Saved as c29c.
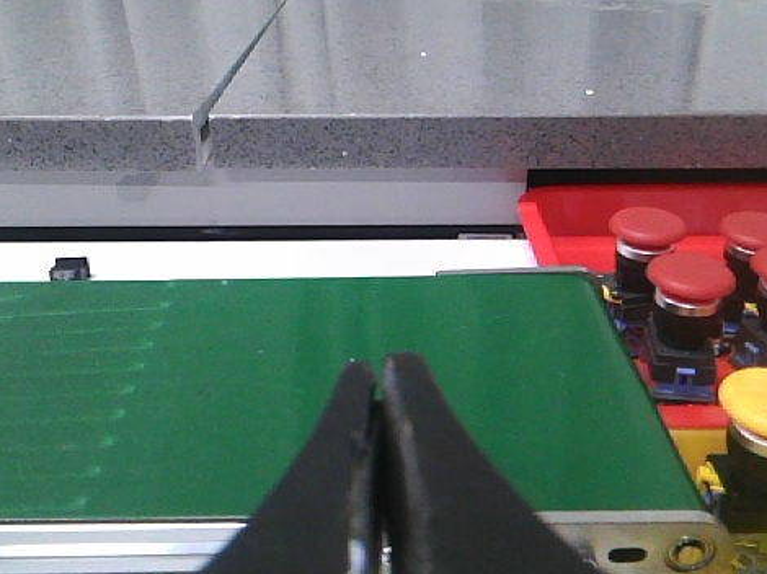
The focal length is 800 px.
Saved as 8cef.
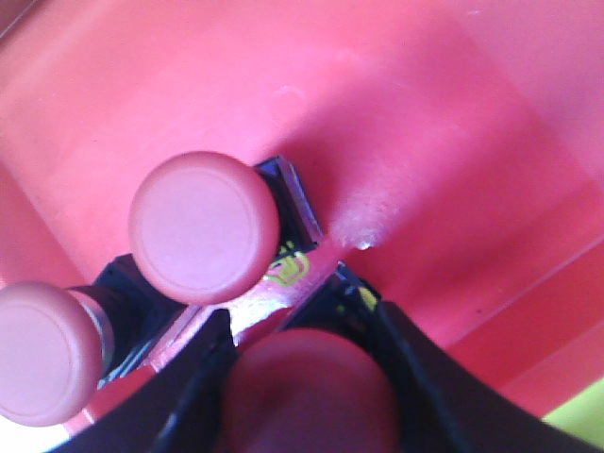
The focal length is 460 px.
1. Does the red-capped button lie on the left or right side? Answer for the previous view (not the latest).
Right
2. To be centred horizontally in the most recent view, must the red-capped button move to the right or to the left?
Right
